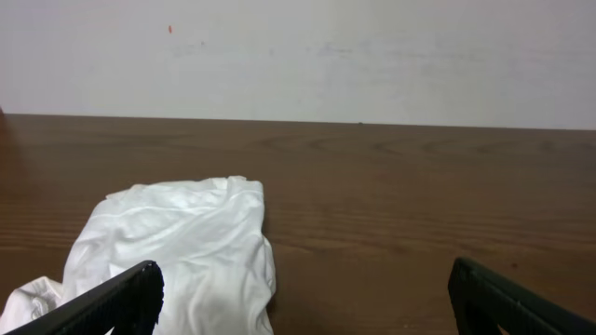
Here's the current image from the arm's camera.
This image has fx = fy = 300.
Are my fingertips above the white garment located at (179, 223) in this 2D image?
No.

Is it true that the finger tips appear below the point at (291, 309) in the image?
No.

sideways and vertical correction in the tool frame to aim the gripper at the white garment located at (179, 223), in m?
It's 0.112 m to the left and 0.098 m down in the gripper's frame.

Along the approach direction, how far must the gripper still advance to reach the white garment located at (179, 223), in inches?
6.2 in in the pointing direction.

